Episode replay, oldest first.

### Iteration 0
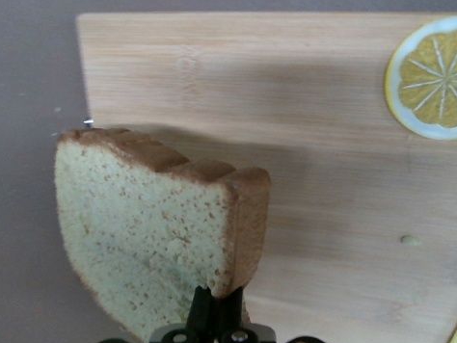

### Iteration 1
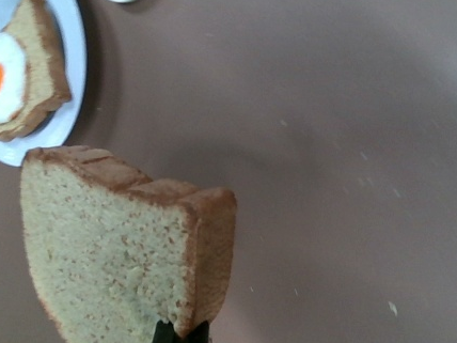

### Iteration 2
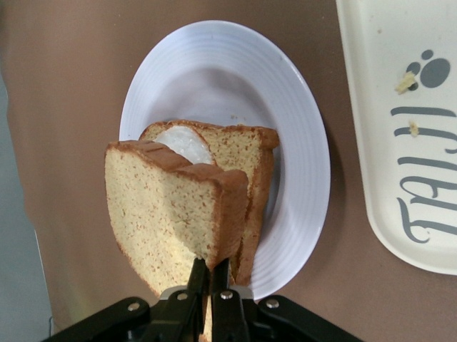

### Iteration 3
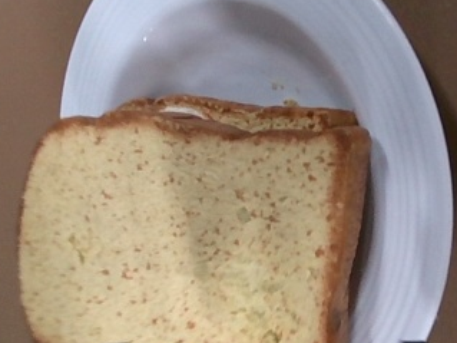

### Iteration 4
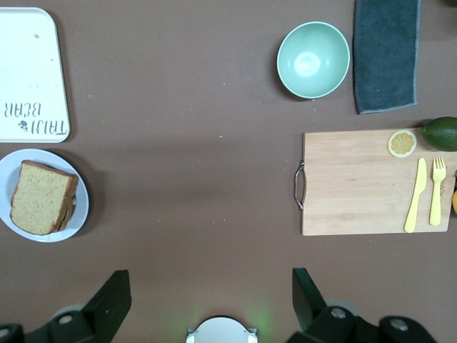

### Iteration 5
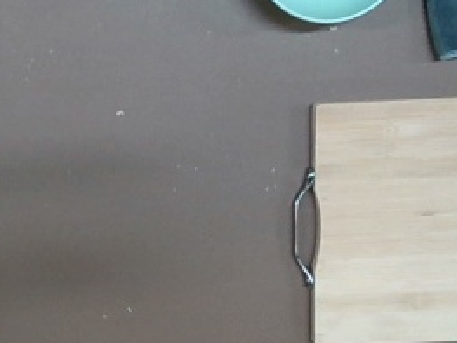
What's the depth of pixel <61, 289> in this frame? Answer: Roughly 25.5 in.
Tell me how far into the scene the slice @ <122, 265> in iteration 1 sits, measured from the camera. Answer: About 6.4 in from the camera.
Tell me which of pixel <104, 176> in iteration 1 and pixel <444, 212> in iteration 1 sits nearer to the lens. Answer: Closer: pixel <104, 176> in iteration 1
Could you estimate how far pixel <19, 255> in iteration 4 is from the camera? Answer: It's about 27.3 in away.
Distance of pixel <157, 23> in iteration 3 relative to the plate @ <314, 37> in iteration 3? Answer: I get 3.5 in.
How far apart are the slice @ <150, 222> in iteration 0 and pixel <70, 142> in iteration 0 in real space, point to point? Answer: It comes to 2.7 in.
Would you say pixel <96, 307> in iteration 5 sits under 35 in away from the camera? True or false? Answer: true
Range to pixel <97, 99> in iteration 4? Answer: Estimated at 23.2 in.
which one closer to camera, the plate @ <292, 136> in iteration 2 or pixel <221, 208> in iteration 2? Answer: Should be pixel <221, 208> in iteration 2.
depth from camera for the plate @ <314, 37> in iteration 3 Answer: Estimated at 7.9 in.
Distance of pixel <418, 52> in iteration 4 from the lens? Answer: The depth is 21.6 in.
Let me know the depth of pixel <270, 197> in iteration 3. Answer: It's about 7.2 in away.
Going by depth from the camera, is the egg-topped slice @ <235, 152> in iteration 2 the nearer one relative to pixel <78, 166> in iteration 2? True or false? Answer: true
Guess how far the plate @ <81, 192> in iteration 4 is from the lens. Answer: Roughly 24.1 in from the viewpoint.
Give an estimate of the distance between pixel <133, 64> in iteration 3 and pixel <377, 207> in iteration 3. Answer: About 5.7 in.
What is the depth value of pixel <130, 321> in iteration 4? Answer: It's roughly 28.8 in from the lens.
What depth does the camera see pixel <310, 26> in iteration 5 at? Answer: About 24.7 in.
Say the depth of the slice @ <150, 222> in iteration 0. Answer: The depth is 6.6 in.
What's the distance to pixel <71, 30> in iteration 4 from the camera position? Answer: 21.9 in or so.
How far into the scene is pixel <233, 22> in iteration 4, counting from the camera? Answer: The depth is 21.3 in.
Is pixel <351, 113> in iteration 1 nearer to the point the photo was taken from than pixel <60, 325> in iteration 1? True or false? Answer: false
